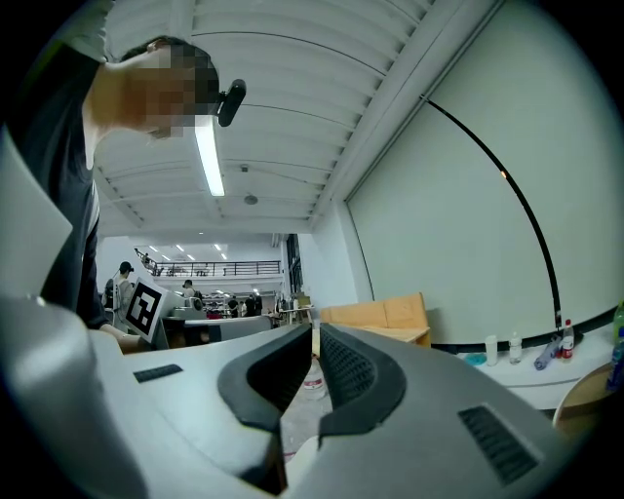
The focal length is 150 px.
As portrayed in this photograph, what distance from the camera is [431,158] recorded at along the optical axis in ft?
3.16

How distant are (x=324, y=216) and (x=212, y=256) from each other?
3572mm

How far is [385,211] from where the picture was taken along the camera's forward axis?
157.8 cm

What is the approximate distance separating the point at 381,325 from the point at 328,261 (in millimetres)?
1445

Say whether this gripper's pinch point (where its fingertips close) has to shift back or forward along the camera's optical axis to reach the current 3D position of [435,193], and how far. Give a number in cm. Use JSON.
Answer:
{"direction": "forward", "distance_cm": 89.1}

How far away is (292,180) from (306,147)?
61.3cm

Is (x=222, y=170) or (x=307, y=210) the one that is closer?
(x=222, y=170)

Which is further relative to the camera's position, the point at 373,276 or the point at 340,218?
the point at 340,218

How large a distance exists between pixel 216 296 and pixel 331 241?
14.109ft

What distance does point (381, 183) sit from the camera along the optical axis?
159.8cm

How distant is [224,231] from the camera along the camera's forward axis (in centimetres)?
273.8

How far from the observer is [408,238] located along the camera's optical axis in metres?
1.31

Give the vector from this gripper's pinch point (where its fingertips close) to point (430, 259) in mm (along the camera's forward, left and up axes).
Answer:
(982, -1029, -27)

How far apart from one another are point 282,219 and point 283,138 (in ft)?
5.80

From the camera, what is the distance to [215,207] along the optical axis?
2226mm

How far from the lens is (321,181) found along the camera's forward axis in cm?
230.8

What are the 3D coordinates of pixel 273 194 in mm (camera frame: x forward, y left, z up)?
(2403, 696, 973)

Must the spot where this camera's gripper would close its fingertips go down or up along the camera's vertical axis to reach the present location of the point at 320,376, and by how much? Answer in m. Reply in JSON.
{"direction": "down", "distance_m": 1.291}

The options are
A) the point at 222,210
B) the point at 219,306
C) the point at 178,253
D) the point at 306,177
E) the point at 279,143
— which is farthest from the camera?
the point at 219,306

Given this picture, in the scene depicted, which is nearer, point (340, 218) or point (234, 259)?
point (340, 218)

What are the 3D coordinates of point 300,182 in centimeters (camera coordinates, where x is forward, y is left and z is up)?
(226.9, 21.2, 111.0)

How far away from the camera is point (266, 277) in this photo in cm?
440.0

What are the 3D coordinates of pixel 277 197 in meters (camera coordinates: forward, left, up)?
(2.494, 0.648, 0.950)

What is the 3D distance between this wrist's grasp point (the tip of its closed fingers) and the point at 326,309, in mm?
2578

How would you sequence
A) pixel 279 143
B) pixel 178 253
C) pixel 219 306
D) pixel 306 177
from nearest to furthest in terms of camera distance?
pixel 279 143, pixel 306 177, pixel 178 253, pixel 219 306

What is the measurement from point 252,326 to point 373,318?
1587 mm

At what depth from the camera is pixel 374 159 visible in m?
1.61
